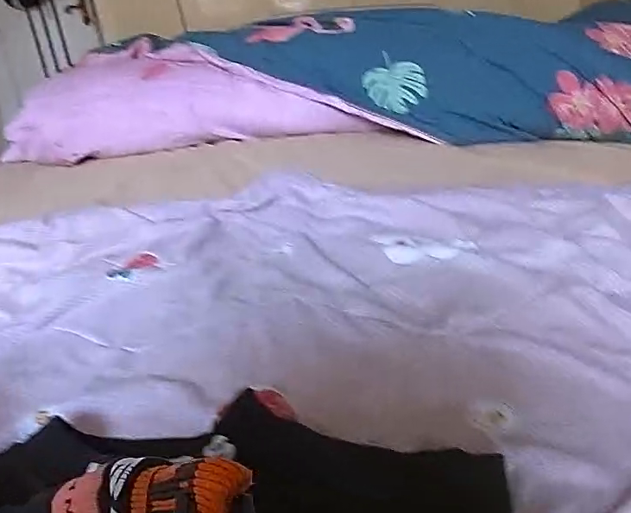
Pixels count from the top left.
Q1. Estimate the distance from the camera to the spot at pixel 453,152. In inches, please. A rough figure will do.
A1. 33 inches

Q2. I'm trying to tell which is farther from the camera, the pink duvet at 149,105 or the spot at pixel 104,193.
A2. the pink duvet at 149,105

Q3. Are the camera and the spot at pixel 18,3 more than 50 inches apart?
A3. yes

